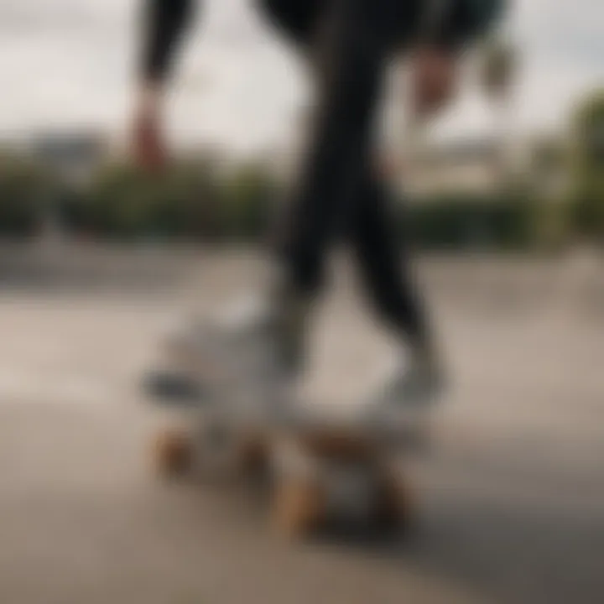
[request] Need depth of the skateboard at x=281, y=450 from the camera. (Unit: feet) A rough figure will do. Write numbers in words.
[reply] eight feet
